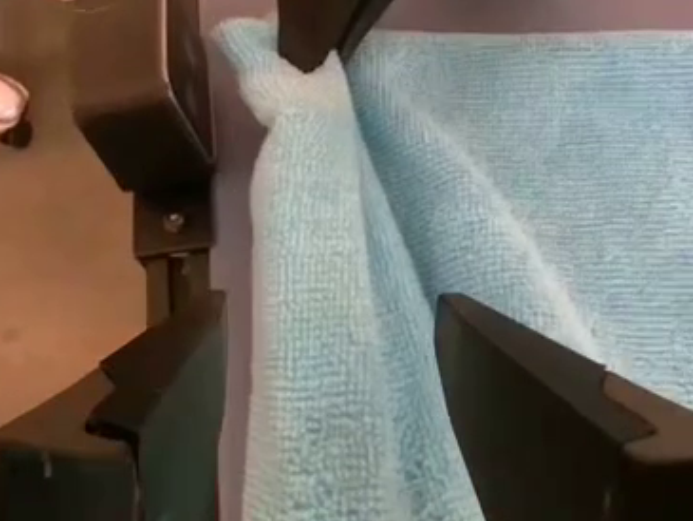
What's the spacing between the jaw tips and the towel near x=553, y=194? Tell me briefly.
From the fingertips, the distance to the towel near x=553, y=194 comes to 107 millimeters.

